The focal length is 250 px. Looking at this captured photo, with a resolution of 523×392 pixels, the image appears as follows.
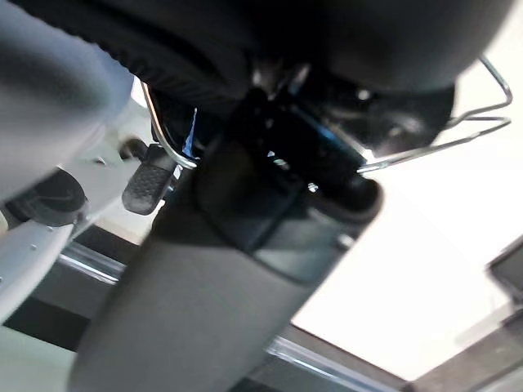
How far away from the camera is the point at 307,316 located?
849 millimetres

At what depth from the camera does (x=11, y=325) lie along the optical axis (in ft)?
1.878

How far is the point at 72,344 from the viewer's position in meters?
0.620

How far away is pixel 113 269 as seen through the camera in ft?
1.858

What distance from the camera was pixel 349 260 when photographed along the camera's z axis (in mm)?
749

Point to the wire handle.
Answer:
(180,159)

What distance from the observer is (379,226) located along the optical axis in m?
0.700

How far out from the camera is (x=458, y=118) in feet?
1.904
